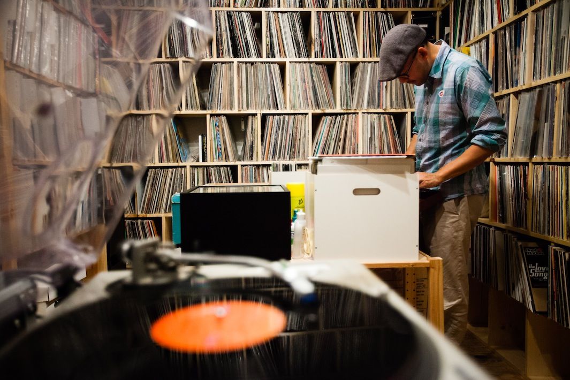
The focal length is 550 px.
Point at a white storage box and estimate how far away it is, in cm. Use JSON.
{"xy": [364, 209], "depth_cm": 183.2}
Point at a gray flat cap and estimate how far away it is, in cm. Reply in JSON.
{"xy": [398, 49], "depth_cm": 217.6}
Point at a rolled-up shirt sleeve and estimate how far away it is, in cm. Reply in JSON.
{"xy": [480, 108], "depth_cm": 207.9}
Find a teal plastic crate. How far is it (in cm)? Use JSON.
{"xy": [176, 218], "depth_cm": 227.9}
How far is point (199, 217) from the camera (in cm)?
179.8
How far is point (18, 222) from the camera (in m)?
1.111
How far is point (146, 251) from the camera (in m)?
1.078
